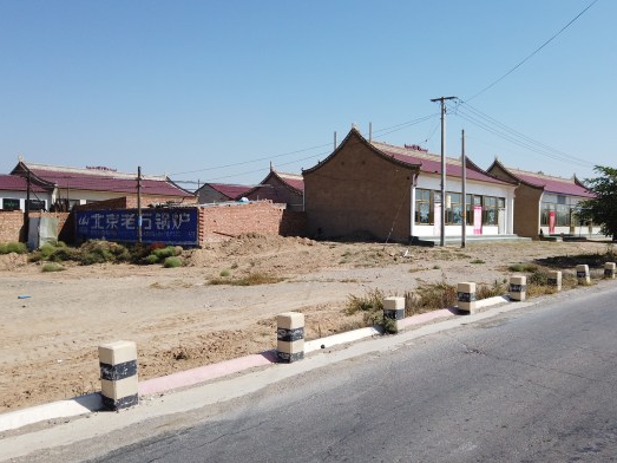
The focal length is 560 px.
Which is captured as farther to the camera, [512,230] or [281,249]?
[512,230]

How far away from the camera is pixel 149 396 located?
6148 mm

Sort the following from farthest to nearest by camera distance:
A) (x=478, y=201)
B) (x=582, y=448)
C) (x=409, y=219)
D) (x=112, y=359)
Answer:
(x=478, y=201) → (x=409, y=219) → (x=112, y=359) → (x=582, y=448)

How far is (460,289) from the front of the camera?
1112cm

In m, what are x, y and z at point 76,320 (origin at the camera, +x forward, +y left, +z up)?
(11.96, 4.77, -1.83)

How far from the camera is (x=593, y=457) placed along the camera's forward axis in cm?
422

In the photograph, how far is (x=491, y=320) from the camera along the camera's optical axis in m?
10.3

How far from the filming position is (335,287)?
16.3 metres

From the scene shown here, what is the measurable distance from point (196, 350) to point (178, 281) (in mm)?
11417

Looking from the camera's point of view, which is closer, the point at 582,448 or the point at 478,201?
the point at 582,448

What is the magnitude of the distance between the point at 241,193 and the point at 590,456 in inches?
2014

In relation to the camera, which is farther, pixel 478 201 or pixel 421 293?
pixel 478 201

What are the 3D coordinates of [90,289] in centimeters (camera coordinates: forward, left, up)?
(1753, 657, -177)

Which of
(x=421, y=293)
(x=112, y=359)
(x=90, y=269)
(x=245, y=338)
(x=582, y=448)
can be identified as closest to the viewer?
(x=582, y=448)

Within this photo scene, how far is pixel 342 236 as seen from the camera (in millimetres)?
35498

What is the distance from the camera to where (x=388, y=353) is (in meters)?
7.88

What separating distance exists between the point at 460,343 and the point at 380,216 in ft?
84.8

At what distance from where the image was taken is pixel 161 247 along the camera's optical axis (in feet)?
92.3

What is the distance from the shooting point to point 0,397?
6.44 metres

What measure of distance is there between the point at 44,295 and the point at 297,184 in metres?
34.1

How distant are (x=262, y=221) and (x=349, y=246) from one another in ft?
18.6

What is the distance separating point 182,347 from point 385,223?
85.7 feet

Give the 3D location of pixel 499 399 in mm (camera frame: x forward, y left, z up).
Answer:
(5638, -1959, -1724)
